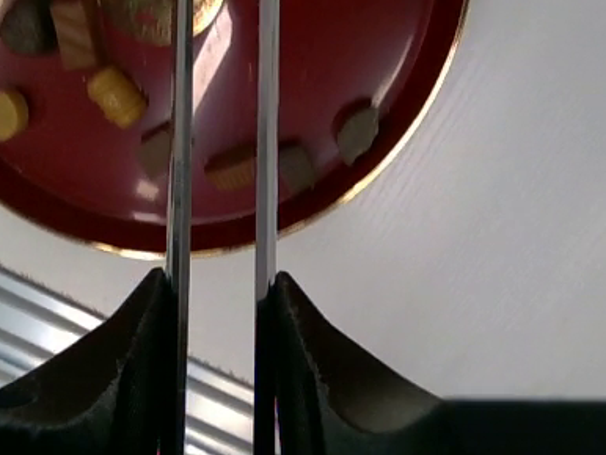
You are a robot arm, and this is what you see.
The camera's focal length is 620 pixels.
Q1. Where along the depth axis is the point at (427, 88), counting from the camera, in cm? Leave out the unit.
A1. 31.2

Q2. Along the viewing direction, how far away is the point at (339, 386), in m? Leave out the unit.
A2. 0.080

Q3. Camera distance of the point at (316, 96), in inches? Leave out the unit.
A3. 13.1

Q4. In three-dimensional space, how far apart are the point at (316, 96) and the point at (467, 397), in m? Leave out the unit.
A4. 0.219

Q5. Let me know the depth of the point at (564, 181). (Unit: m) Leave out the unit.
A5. 0.361

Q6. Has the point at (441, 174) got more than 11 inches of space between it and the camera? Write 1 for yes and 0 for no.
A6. 1

